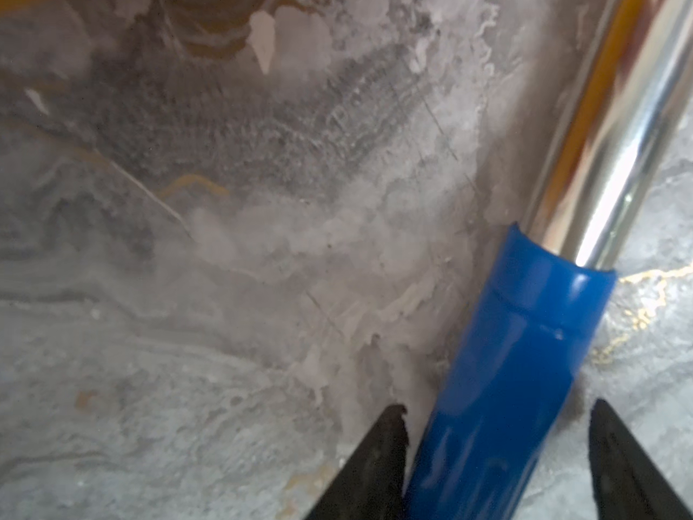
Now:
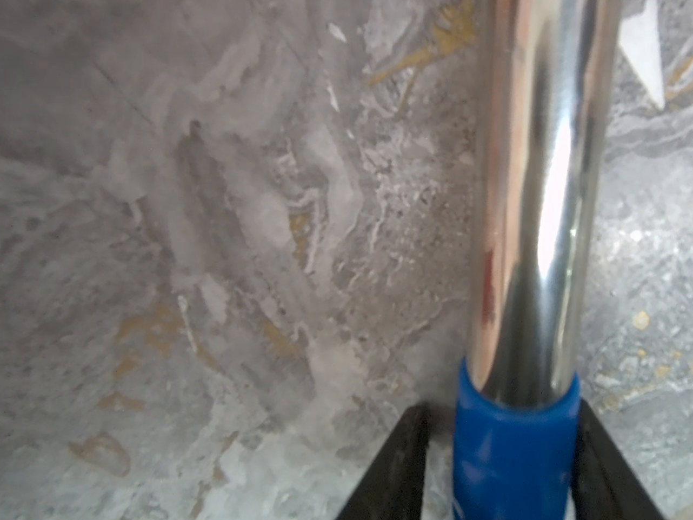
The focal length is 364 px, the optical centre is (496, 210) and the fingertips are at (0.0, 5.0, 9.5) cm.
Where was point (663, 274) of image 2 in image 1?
out of view
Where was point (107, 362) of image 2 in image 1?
[272, 508]
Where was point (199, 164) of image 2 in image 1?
[373, 364]
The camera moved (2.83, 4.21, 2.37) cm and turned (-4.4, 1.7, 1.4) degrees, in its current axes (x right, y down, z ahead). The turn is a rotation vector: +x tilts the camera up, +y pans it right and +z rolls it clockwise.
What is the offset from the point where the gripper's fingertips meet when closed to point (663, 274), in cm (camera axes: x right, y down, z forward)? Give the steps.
Same point in image 1: out of view, so can't triangulate
Estimated depth ≈ 8.4 cm
Right of the camera = (x - centre x) * depth / focal length = (663 - 496) * 8.4 / 364 = 3.9 cm
Down from the camera = (y - centre y) * depth / focal length = (274 - 210) * 8.4 / 364 = 1.5 cm
Offset = (right, down, depth) - fingertips = (3.9, 1.5, 8.4) - (0.0, 5.0, 9.5) = (3.9, -3.5, -1.1) cm
Between the fingers? no
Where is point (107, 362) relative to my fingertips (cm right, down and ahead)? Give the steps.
Same point in image 1: (272, 508)
Lens distortion: small
With the camera's turn undone = (272, 508) rotated by (4.4, -1.7, -1.4) degrees = (277, 474)
Disparity in x = 277 - 107 = 170 px
Pixels from centre = 277 - 496 = -219 px
Depth = (focal length * move right - pixels from centre * move ahead) / disparity = (364 * 2.83 - (-219) * 2.37) / 170 = (1030.12 - (-519.03)) / 170 = 1549.15 / 170 = 9.1 cm
Right of the camera ≈ -9.8 cm
Down from the camera ≈ 3.6 cm
Offset = (right, down, depth) - fingertips = (-9.8, 3.6, 9.1) - (0.0, 5.0, 9.5) = (-9.8, -1.4, -0.4) cm
Between the fingers? no
